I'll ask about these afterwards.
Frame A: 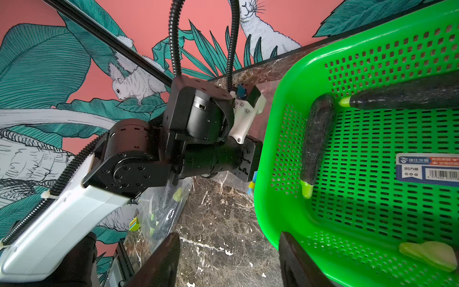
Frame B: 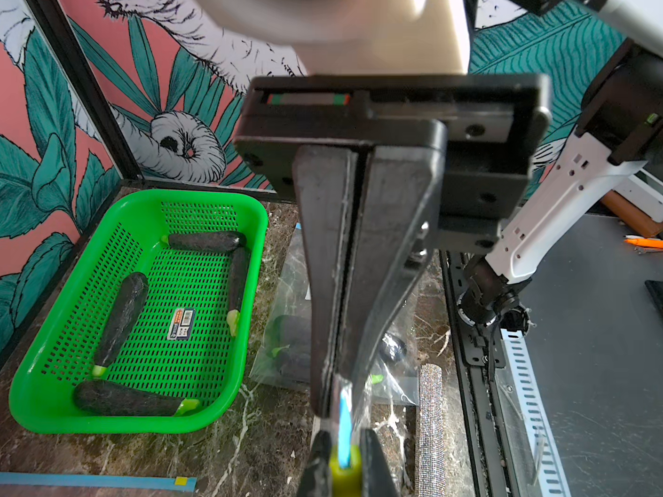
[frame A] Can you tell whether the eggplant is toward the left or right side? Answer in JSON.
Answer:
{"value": "right"}
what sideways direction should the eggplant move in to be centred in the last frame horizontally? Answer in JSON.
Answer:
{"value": "right"}
